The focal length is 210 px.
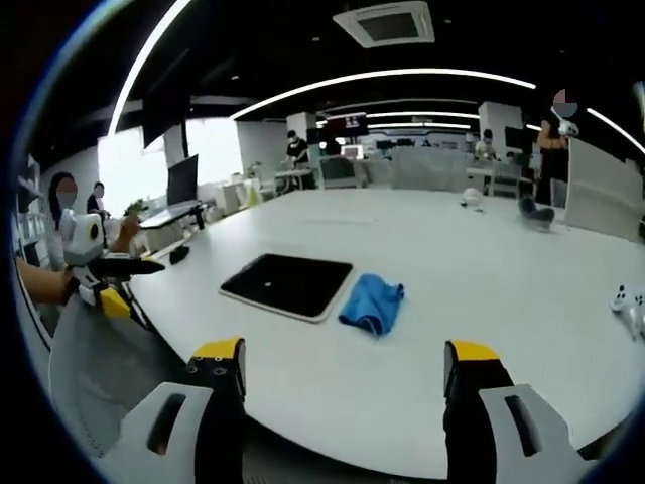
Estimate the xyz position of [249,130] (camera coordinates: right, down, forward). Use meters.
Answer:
(-2.382, -3.269, 5.010)

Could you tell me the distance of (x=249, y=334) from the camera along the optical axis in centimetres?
26.3

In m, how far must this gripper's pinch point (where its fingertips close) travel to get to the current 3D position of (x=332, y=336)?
0.140

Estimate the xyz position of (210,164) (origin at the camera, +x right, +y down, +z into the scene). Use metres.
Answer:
(-3.072, -2.034, 4.355)

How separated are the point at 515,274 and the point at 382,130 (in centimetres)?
664.2

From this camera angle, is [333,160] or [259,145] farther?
[259,145]

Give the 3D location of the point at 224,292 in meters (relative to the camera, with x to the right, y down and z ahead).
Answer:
(-0.205, 0.086, 0.354)

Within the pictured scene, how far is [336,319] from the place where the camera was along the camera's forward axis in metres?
0.283

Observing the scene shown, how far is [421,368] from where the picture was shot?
191 millimetres

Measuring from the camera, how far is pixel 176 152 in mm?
3365

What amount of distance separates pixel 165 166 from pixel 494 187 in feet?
19.038

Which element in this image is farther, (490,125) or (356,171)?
(490,125)

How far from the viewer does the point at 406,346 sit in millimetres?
224

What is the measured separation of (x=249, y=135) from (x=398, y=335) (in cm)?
627.5

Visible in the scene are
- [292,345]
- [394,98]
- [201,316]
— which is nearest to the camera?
[292,345]

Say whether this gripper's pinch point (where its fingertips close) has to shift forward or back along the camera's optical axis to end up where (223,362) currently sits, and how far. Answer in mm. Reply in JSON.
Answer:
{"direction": "back", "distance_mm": 53}

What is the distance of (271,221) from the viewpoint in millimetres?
774

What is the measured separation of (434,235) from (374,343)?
0.375 meters

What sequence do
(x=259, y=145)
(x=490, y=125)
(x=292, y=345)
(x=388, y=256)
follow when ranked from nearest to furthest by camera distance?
1. (x=292, y=345)
2. (x=388, y=256)
3. (x=490, y=125)
4. (x=259, y=145)

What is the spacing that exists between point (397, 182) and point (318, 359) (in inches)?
44.37

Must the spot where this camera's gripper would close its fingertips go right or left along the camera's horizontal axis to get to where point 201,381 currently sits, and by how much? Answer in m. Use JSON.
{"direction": "left", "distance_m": 0.064}

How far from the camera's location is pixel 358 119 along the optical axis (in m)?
2.634

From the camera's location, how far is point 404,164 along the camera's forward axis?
3.661ft

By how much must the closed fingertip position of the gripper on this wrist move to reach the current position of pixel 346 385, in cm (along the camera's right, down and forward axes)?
(0.1, 8.7, 5.9)

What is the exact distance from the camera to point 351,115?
2643mm

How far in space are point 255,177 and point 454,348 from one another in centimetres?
424.2

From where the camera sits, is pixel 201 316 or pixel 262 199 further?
pixel 262 199
